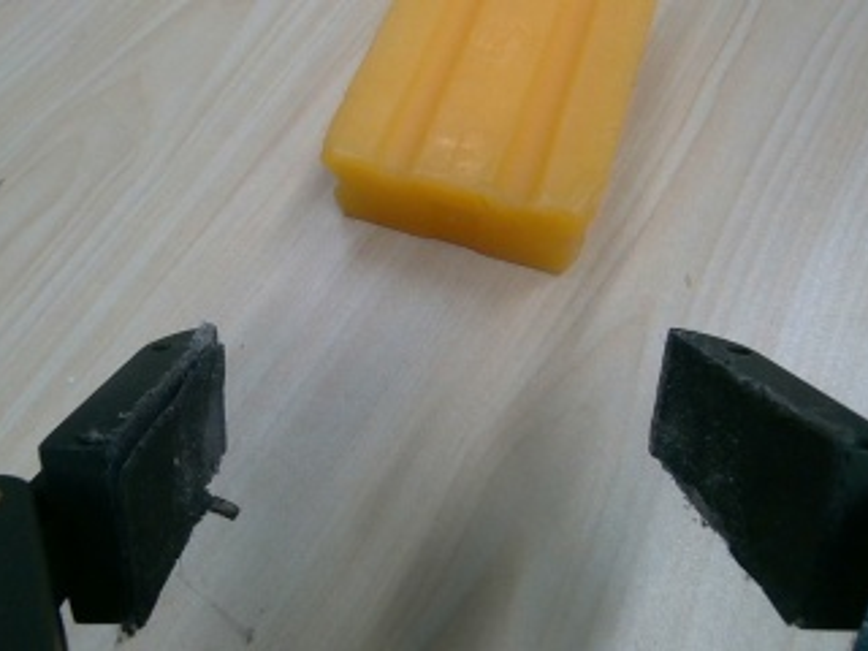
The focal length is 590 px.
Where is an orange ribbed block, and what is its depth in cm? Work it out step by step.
Pixel: (473, 134)
Endpoints: (359, 71), (616, 140)
Span in pixels = √((616 - 359)² + (140 - 71)²) = 266 px
Physical span ≈ 6.8 cm
Distance from the camera = focal length · physical span / span in pixels = 590 · 6.8 / 266 = 15.1 cm
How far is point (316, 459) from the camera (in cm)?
15.1
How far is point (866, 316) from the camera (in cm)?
15.1
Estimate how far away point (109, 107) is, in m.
0.20
